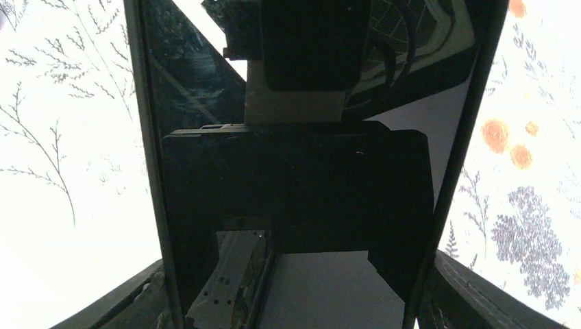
How far back from the lens is point <228, 236> in centimeters?
=> approximately 7.4 cm
how much deeper in the frame is point <560, 99> than point <287, 177>
Answer in centimeters.
=> approximately 26.9 cm
Looking at this photo, what's the depth of point <531, 77> in centimeters?
=> approximately 32.9 cm
I want to know how far point <242, 216> is from the camera. Answer in centimeters.
=> approximately 7.2 cm
Please tell me the depth of point <169, 258> as seen from the camera. Answer in centimeters.
=> approximately 7.6 cm
How far is point <327, 46> from where the picture was taken in centimeters?
=> approximately 5.9 cm
Using depth, how far is point <287, 177> from point <228, 236> in centimeters?
=> approximately 2.2 cm
